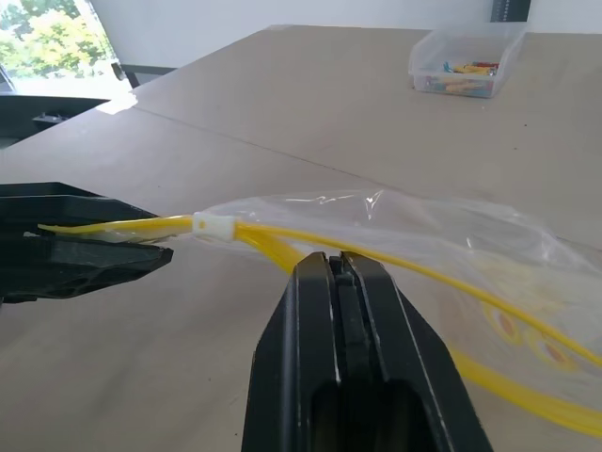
Which has the lower depth value, the small white slider at (213, 224) or point (166, 354)? Answer: The small white slider at (213, 224) is nearer the lens.
Give me the depth of point (211, 136). Answer: Close to 17 inches.
Going by depth from the camera, is point (323, 342) the nearer one relative to point (577, 240)? Return a boolean. Answer: true
How far does point (327, 134) lie from the point of view of this shot? Answer: 16 inches, roughly.
Find the depth of point (113, 261). Answer: Its depth is about 5 inches.
Say the depth of point (292, 178). Answer: The camera is 14 inches from point (292, 178).
What is the direct line distance between point (211, 136) and the small white slider at (213, 224)? Answer: 14 inches or so.
